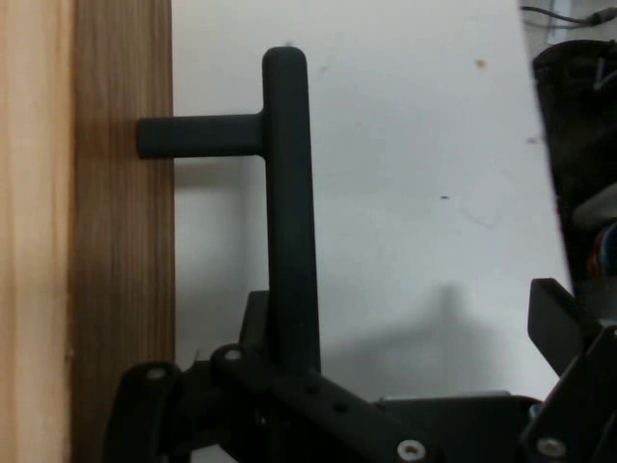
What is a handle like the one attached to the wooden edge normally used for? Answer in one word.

Pulling

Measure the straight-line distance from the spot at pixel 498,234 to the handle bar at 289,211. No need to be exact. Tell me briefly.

About 0.11 meters, straight-line.

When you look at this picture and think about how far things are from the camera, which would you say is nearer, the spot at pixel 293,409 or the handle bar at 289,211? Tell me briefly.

The spot at pixel 293,409, it seems.

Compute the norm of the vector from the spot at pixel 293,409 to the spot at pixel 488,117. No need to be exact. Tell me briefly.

0.17 meters

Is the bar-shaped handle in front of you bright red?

No, the handle is black.

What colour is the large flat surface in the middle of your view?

The large flat surface is white.

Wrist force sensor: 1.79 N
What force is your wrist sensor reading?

It reads 1.79 N.

